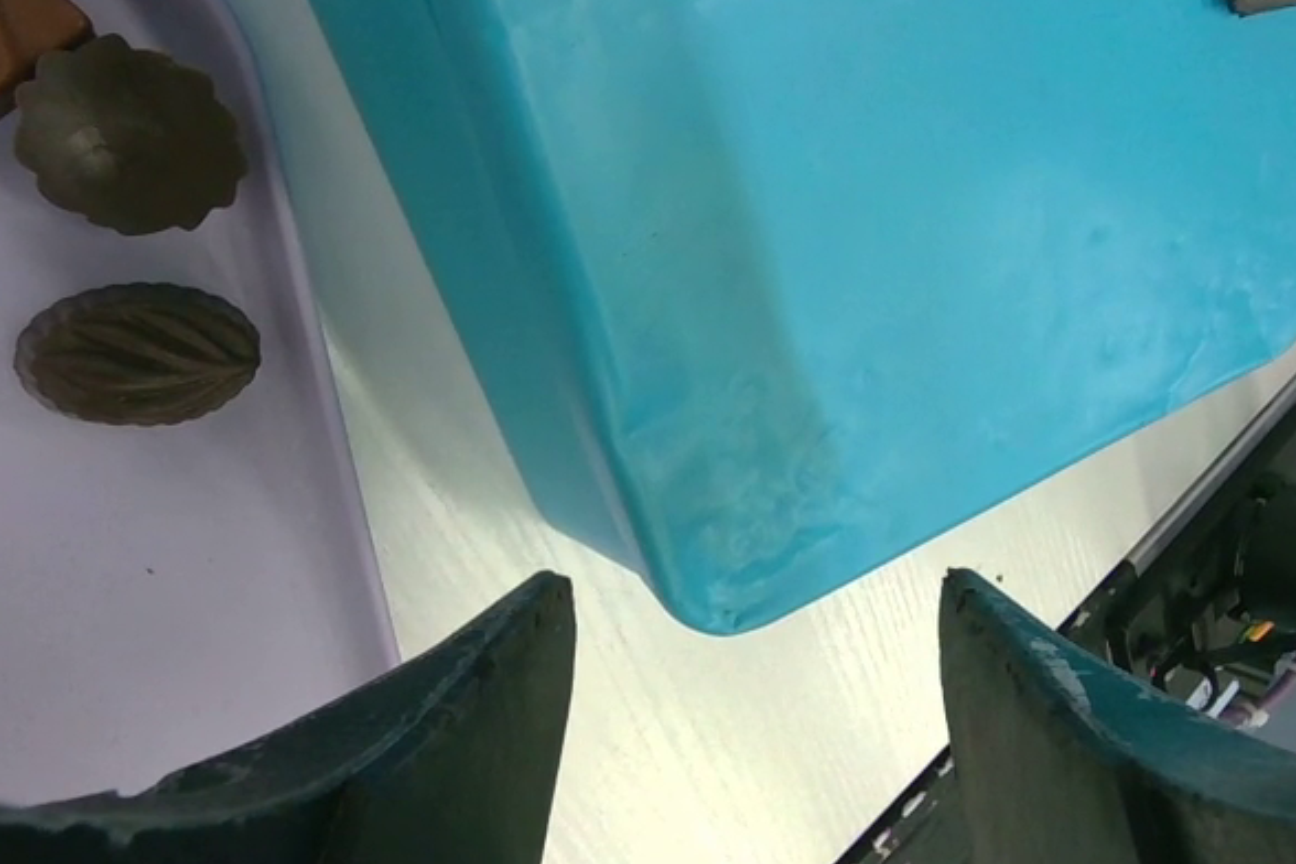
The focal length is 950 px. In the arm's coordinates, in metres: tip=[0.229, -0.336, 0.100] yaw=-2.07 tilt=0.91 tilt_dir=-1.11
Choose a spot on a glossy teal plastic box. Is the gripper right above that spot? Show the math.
Glossy teal plastic box: pixel (878, 206)
Where the gripper would land: (727, 576)
Offset right in the picture ~ 0.019 m
Offset up in the picture ~ 0.058 m
Picture right, in the arm's axes = (cos(yaw), sin(yaw)) = (cos(-2.07), sin(-2.07)) = (-0.479, -0.878)
Picture up, in the arm's axes = (-sin(yaw), cos(yaw)) = (0.878, -0.479)
Move = offset right * picture right + offset up * picture up = 0.019 * (-0.479, -0.878) + 0.058 * (0.878, -0.479) = (0.042, -0.044) m
Goal = tip + move = (0.229, -0.336) + (0.042, -0.044) = (0.271, -0.380) m
Length of the move = sqrt(0.042**2 + (-0.044)**2) = 0.061 m
Lined up (within 0.02 m)? 0.061 >= 0.02, so no
